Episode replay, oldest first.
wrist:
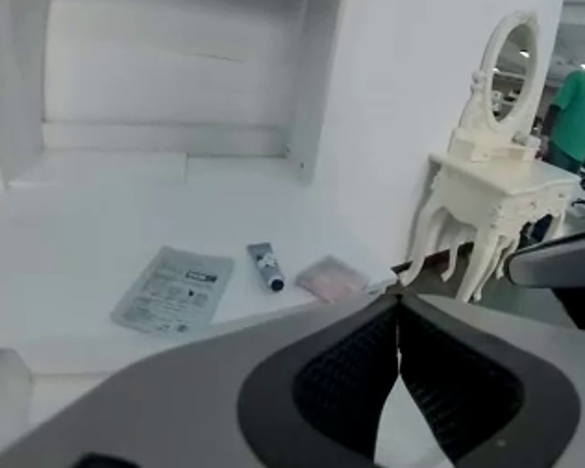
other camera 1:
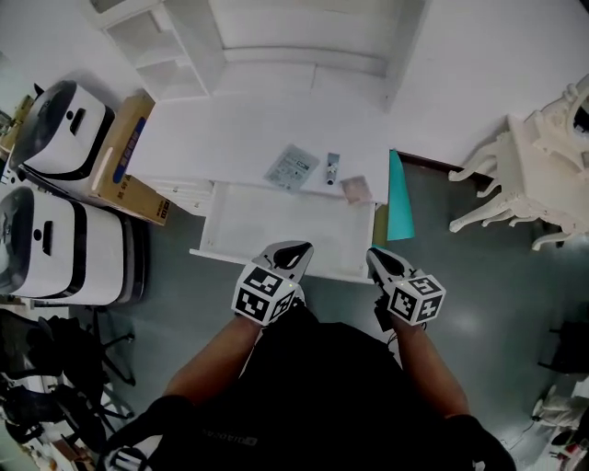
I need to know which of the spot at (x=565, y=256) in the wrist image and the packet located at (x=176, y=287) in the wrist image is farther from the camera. packet located at (x=176, y=287) in the wrist image
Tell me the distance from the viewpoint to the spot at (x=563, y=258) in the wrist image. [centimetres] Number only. 13.4
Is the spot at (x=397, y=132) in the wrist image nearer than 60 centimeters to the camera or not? no
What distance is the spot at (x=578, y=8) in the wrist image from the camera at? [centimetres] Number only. 147.4
